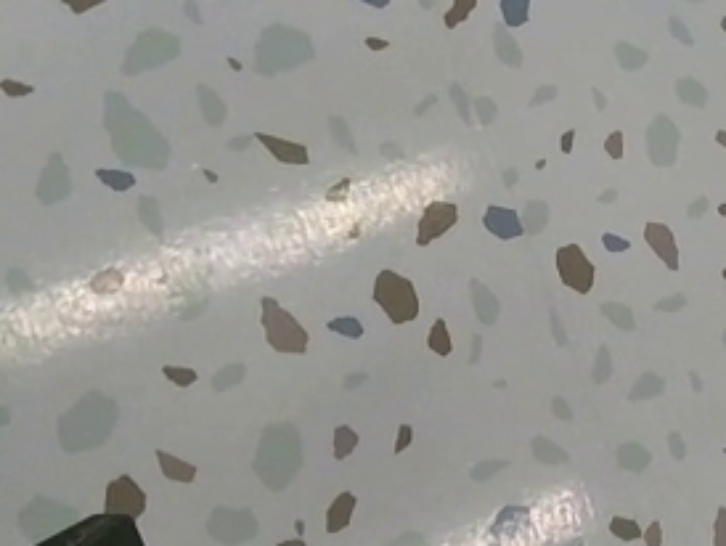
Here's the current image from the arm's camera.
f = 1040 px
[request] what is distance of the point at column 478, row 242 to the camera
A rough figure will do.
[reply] 36 cm.
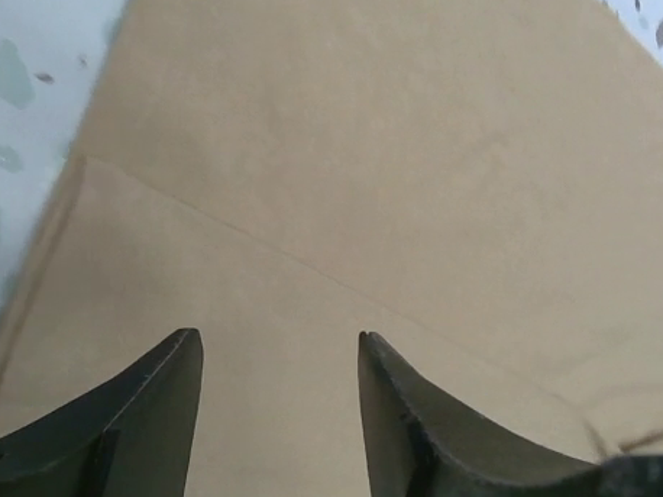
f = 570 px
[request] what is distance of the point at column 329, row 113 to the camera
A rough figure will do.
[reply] 26 cm.
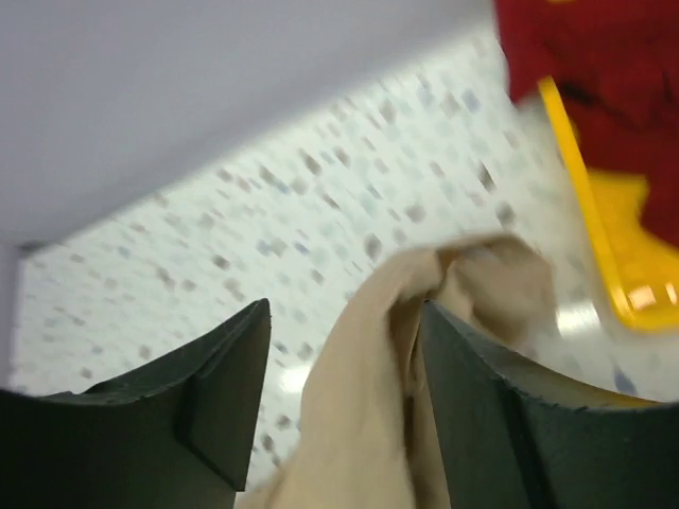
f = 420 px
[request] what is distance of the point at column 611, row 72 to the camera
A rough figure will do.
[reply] 34 cm.
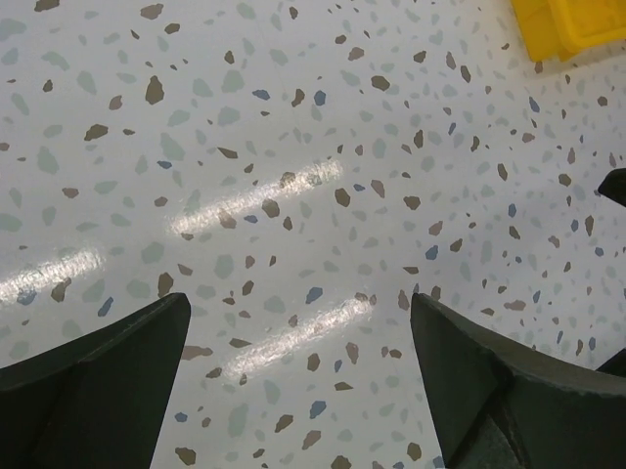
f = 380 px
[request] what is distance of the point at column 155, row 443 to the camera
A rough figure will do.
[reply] 12 cm.
